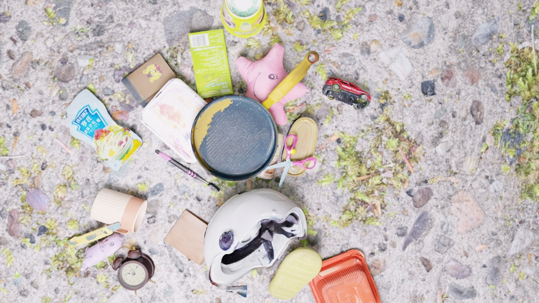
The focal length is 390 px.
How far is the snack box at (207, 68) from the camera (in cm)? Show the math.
Opposite edges: (204, 31), (215, 97)
Actual size across the line of sight ≈ 16.2 cm
Size in the image = √((215 - 204)² + (97 - 31)²) = 67 px
Depth = focal length · actual size / size in the image = 390 · 16.2 / 67 = 94.3 cm
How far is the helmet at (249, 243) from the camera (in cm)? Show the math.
Opposite edges: (203, 255), (303, 212)
Actual size across the line of sight ≈ 25.4 cm
Size in the image = √((303 - 203)² + (255 - 212)²) = 109 px
Depth = focal length · actual size / size in the image = 390 · 25.4 / 109 = 90.9 cm
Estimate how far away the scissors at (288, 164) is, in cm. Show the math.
Opposite edges: (279, 187), (314, 156)
Actual size across the line of sight ≈ 11.2 cm
Size in the image = √((314 - 279)² + (187 - 156)²) = 47 px
Depth = focal length · actual size / size in the image = 390 · 11.2 / 47 = 92.9 cm
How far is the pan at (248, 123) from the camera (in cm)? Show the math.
Opposite edges: (308, 51), (308, 169)
Actual size across the line of sight ≈ 26.3 cm
Size in the image = 169 - 51 = 118 px
Depth = focal length · actual size / size in the image = 390 · 26.3 / 118 = 86.9 cm
